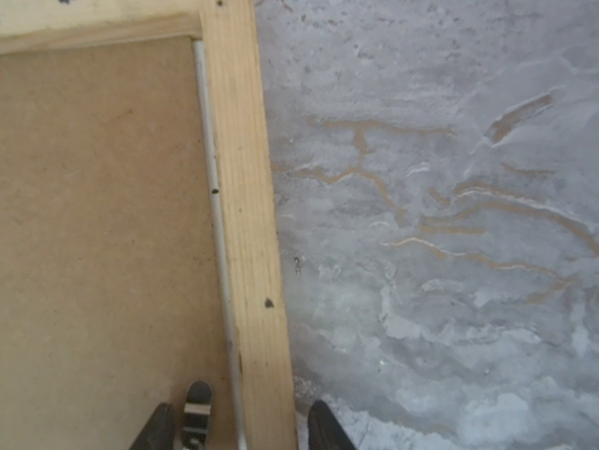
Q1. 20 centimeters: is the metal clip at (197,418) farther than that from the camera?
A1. no

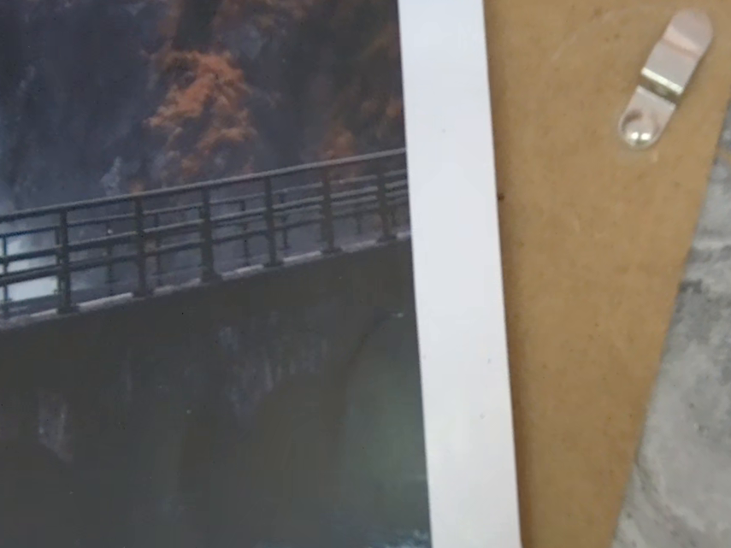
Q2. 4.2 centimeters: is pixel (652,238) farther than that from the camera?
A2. yes

